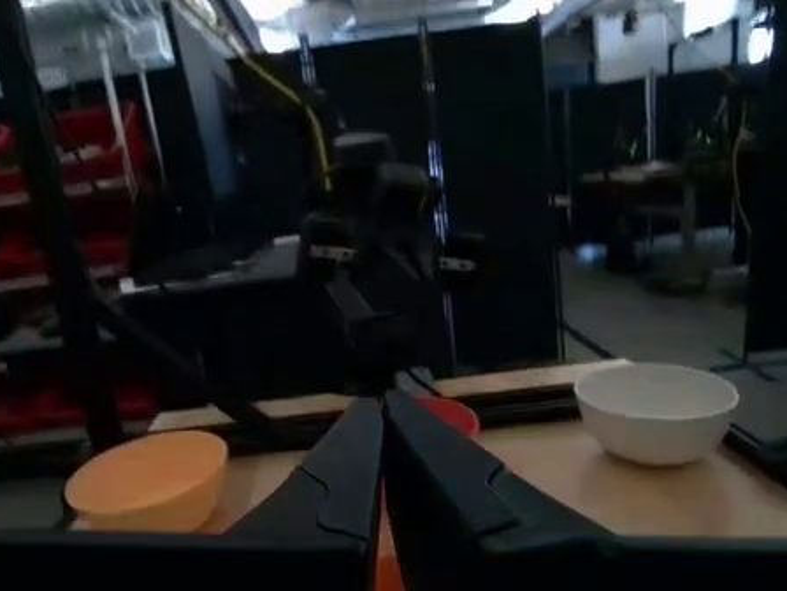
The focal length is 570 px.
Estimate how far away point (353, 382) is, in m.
0.716
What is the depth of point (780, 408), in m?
2.272
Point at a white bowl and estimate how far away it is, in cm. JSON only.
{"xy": [661, 403], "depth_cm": 62.5}
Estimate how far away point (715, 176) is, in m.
3.559
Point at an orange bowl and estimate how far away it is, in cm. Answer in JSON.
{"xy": [123, 489], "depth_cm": 62.5}
